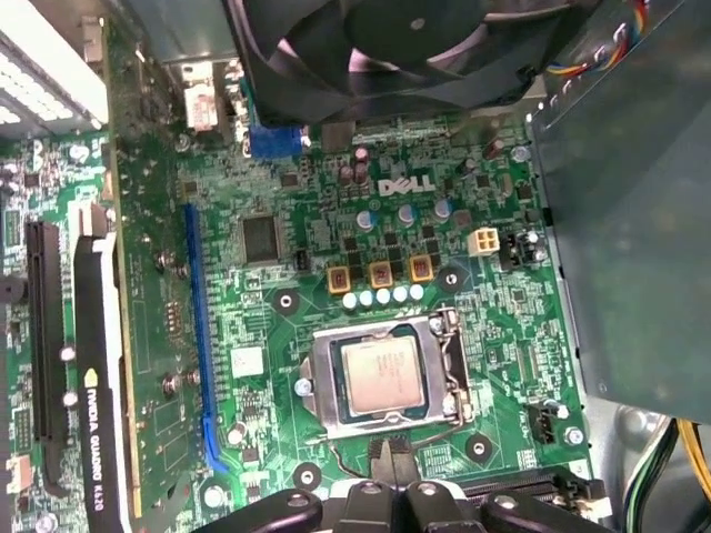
Query: The cpu near (380,379) closer than 10cm to the lens?
Result: No.
Query: What is the true 3D distance from the point at (412,140) to the cpu near (380,379), in cm?
Result: 11.0
Query: Measure how far the point at (36,122) and the point at (146,123) are from each other. I need it in cm.
Result: 7.2
